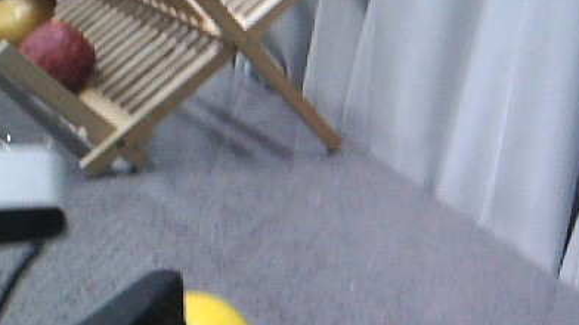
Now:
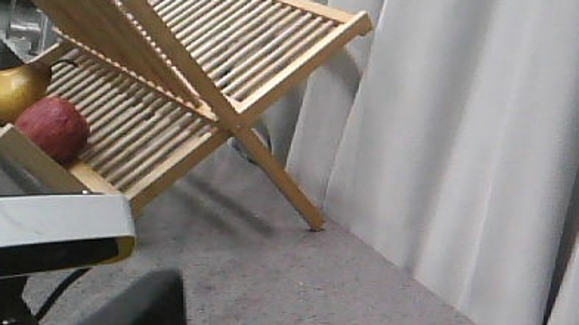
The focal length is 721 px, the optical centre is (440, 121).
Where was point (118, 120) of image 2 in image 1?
[125, 44]
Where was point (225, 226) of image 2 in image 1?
[241, 149]
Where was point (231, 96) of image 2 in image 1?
[236, 12]
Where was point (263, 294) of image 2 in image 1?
[278, 212]
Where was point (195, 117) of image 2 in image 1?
[201, 35]
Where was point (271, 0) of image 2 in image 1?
out of view
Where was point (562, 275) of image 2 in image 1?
out of view
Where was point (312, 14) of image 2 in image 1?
out of view
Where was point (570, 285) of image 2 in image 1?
out of view
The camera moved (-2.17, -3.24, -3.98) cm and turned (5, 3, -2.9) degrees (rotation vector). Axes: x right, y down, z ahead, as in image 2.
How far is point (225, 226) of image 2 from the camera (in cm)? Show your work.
Match in image 1: (241, 149)
Lens distortion: small
Without the rotation = (241, 149) rotated by (-5, -3, 2.9) degrees = (195, 202)
Disparity in x = 195 - 225 = -30 px
Pixels from centre = 195 - 440 = -245 px
Depth = (focal length * move right - pixels from centre * move ahead) / disparity = (721 * (-2.17) - (-245) * (-3.98)) / (-30) = (-1564.57 - 975.1) / (-30) = -2539.67 / (-30) = 84.7 cm
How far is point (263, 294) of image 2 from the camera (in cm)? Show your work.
Match in image 1: (278, 212)
Lens distortion: small
Without the rotation = (278, 212) rotated by (-5, -3, 2.9) degrees = (229, 269)
Disparity in x = 229 - 263 = -34 px
Pixels from centre = 229 - 440 = -211 px
Depth = (focal length * move right - pixels from centre * move ahead) / disparity = (721 * (-2.17) - (-211) * (-3.98)) / (-34) = (-1564.57 - 839.78) / (-34) = -2404.35 / (-34) = 70.7 cm
